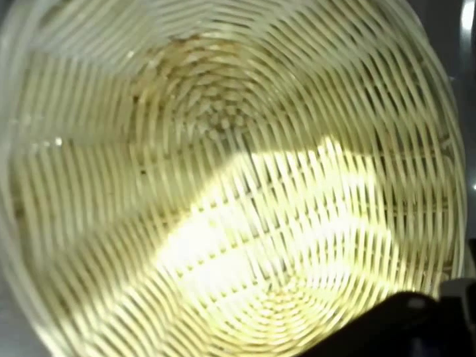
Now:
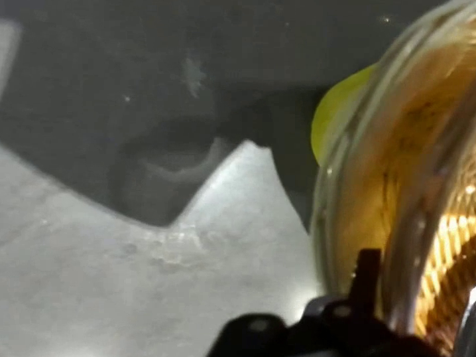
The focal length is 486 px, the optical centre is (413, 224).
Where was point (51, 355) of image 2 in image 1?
out of view
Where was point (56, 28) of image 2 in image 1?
out of view
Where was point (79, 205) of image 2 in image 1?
out of view
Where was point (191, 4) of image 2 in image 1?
out of view
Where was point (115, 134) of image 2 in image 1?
out of view
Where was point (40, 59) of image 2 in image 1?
out of view
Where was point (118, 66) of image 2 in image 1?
out of view
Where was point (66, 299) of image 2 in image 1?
out of view
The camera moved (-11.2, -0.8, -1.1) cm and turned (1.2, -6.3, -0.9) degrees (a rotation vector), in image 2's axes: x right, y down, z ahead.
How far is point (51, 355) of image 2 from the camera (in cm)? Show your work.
Match in image 1: out of view, so can't triangulate
Depth ≈ 22.3 cm
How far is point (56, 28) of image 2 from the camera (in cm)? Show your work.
Match in image 1: out of view, so can't triangulate
Depth ≈ 17.9 cm
